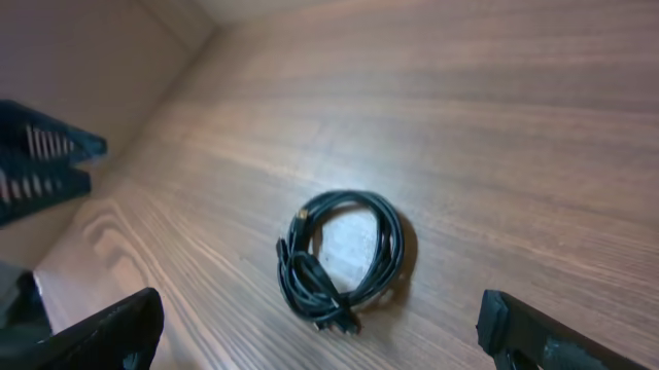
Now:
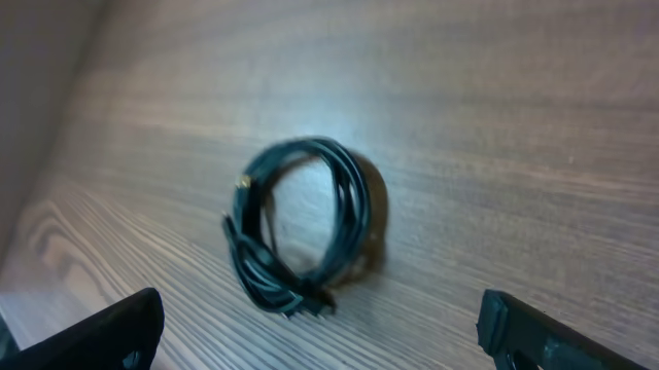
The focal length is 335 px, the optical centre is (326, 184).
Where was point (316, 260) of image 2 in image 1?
[351, 287]
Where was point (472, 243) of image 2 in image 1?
[479, 293]
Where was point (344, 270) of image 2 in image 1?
[374, 298]
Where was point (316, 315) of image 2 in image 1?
[344, 331]
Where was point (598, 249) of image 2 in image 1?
[574, 312]
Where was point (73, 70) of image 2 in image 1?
[160, 97]
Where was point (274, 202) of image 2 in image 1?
[322, 236]
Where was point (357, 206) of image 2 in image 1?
[394, 249]
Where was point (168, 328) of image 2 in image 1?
[206, 328]
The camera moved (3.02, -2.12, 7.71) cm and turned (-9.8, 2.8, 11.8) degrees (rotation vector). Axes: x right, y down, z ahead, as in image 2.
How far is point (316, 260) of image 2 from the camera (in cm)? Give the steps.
Same point in image 1: (351, 287)
Lens distortion: small
Corrected for the turn = (351, 287) rotated by (9.8, -2.8, -11.8) degrees = (348, 222)
Disparity in y = 222 - 260 = -38 px
Pixels from centre = 222 - 184 = 38 px
Depth = (focal length * move down - pixels from centre * move ahead) / disparity = (335 * (-2.12) - 38 * 7.71) / (-38) = (-710.2 - 292.98) / (-38) = -1003.18 / (-38) = 26.4 cm
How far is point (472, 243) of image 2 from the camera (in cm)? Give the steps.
Same point in image 1: (479, 293)
Lens distortion: small
Corrected for the turn = (479, 293) rotated by (9.8, -2.8, -11.8) degrees = (468, 201)
Disparity in y = 201 - 243 = -42 px
Pixels from centre = 201 - 184 = 17 px
Depth = (focal length * move down - pixels from centre * move ahead) / disparity = (335 * (-2.12) - 17 * 7.71) / (-42) = (-710.2 - 131.07) / (-42) = -841.27 / (-42) = 20.0 cm
